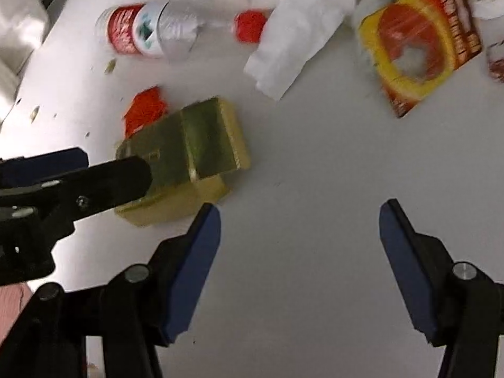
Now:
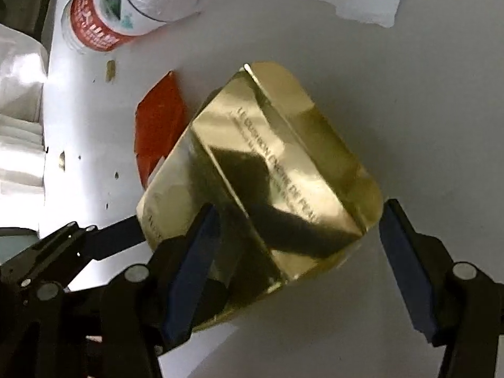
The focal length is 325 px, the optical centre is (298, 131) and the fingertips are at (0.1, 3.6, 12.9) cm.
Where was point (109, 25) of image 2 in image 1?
[135, 41]
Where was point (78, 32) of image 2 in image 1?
[111, 33]
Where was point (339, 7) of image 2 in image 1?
[258, 83]
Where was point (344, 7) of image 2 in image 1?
[260, 84]
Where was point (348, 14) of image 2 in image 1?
[261, 88]
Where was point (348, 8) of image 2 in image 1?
[262, 85]
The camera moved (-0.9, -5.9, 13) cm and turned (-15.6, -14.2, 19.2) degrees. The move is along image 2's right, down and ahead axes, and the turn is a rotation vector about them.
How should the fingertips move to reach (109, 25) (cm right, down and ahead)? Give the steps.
Match in image 1: (135, 41)
Lens distortion: significant, but it mostly cancels in the depth
Corrected for the turn = (135, 41) rotated by (15.6, 14.2, -19.2) degrees = (181, 0)
Shift in x = 181 − 109 = 72 px
Pixels from centre = 181 − 298 = -117 px
Depth = (focal length × move right − pixels from centre × move ahead) / shift = (325 × (-0.9) − (-117) × 13) / 72 = (-292.5 − (-1521)) / 72 = 1228.5 / 72 = 17.1 cm
Right of the camera ≈ -11.9 cm
Down from the camera ≈ -6.6 cm
Offset = (right, down, depth) − fingertips = (-11.9, -6.6, 17.1) − (0.1, 3.6, 12.9) = (-12.0, -10.2, 4.2) cm
Would the fingertips close on that exact spot? no
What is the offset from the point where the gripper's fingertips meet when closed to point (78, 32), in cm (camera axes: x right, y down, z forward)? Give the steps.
Match in image 1: (111, 33)
Lens distortion: significant, but it mostly cancels in the depth
Corrected for the turn = (111, 33) rotated by (15.6, 14.2, -19.2) degrees = (159, 2)
Shift in x = 159 − 78 = 81 px
Pixels from centre = 159 − 298 = -139 px
Depth = (focal length × move right − pixels from centre × move ahead) / shift = (325 × (-0.9) − (-139) × 13) / 81 = (-292.5 − (-1807)) / 81 = 1514.5 / 81 = 18.7 cm
Right of the camera ≈ -15.9 cm
Down from the camera ≈ -7.2 cm
Offset = (right, down, depth) − fingertips = (-15.9, -7.2, 18.7) − (0.1, 3.6, 12.9) = (-16.0, -10.8, 5.8) cm
Would the fingertips close on that exact spot? no
